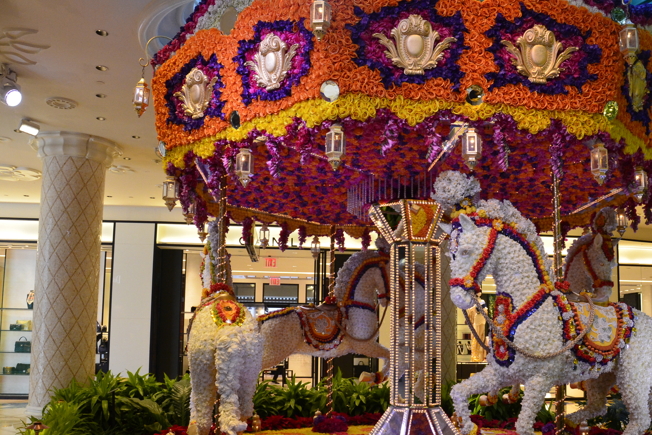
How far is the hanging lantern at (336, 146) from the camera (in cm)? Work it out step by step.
Edge pixels: (335, 123), (335, 169)
True size ≈ 31.5 cm
Size in the image = 169 − 123 = 46 px
Focal length ≈ 620 px
Depth = focal length × true size / size in the image = 620 × 31.5 / 46 = 424.6 cm
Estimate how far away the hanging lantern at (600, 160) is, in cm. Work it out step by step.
Edge pixels: (599, 143), (599, 183)
True size ≈ 29.7 cm
Size in the image = 183 − 143 = 40 px
Depth = focal length × true size / size in the image = 620 × 29.7 / 40 = 460.4 cm
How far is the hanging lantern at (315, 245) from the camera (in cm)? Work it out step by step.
Edge pixels: (314, 235), (314, 259)
True size ≈ 34.7 cm
Size in the image = 259 − 235 = 24 px
Depth = focal length × true size / size in the image = 620 × 34.7 / 24 = 896.4 cm
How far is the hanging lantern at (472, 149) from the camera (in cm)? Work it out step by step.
Edge pixels: (471, 127), (472, 169)
True size ≈ 28.4 cm
Size in the image = √((472 − 471)² + (169 − 127)²) = 42 px
Depth = focal length × true size / size in the image = 620 × 28.4 / 42 = 419.2 cm
